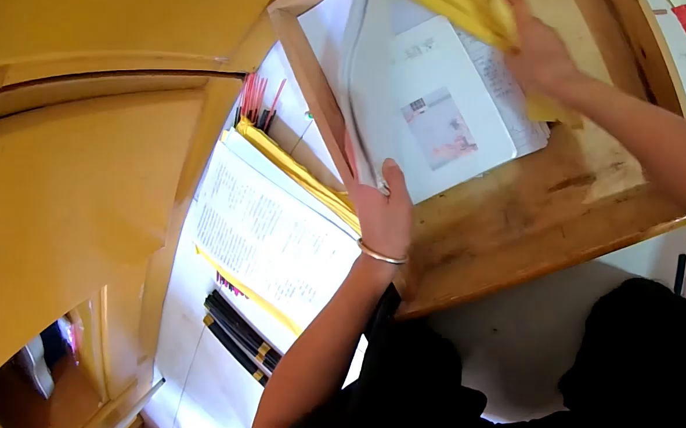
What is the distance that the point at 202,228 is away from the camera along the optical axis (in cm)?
62.0

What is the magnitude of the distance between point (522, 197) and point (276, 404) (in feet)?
1.257

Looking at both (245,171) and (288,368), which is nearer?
(288,368)

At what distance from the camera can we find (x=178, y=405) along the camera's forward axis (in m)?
0.967

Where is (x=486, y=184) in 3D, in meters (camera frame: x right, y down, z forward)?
(0.185, -0.042, 0.440)

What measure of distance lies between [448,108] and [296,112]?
0.241m

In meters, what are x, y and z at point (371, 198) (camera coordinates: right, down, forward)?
(0.027, -0.014, 0.339)

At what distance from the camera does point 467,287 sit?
38.5cm

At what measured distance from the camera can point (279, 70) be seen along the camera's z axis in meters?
0.522

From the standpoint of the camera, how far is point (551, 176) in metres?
0.398

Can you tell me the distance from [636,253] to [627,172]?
5.17 inches

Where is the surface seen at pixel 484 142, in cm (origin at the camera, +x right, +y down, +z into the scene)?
(16.1, -8.7, 38.8)

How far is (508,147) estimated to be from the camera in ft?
1.245

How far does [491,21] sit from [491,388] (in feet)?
1.934

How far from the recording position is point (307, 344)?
0.334 meters

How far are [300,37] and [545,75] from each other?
305 millimetres

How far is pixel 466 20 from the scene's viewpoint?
0.360 meters

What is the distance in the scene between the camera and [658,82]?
26.6cm

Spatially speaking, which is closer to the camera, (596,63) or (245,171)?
(596,63)

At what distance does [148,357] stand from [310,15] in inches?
37.07
